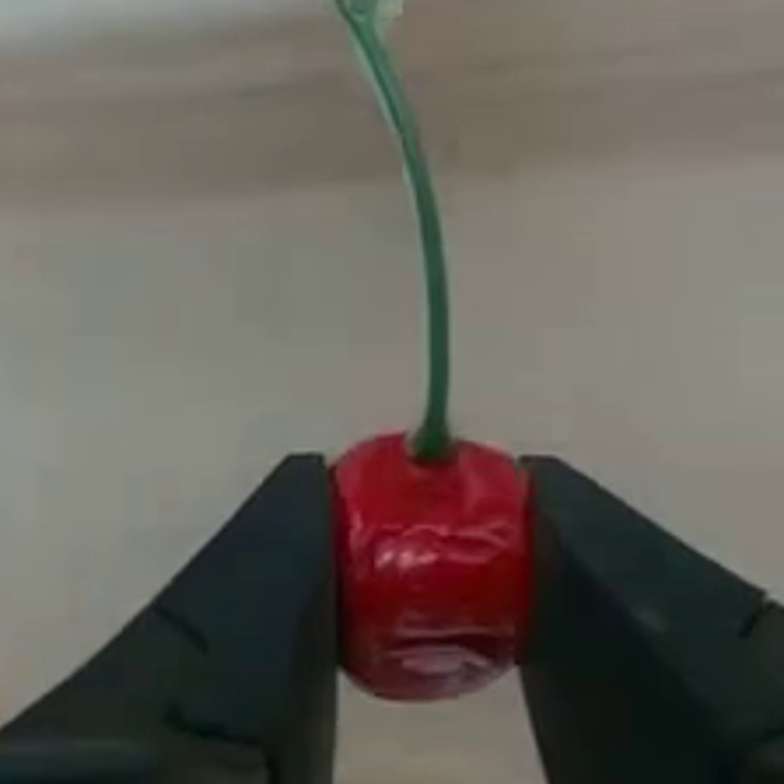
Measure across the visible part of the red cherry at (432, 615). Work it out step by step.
Physical span ≈ 2.0 cm
Opposite edges: (432, 463), (432, 698)
Span in the image = 698 - 463 = 235 px
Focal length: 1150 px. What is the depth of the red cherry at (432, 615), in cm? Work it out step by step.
Distance from the camera = focal length · physical span / span in the image = 1150 · 2.0 / 235 = 9.8 cm
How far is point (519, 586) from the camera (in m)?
0.09
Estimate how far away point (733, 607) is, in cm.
7.5
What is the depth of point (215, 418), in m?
0.13
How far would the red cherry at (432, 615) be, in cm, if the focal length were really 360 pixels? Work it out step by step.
Distance from the camera = focal length · physical span / span in the image = 360 · 2.0 / 235 = 3.1 cm
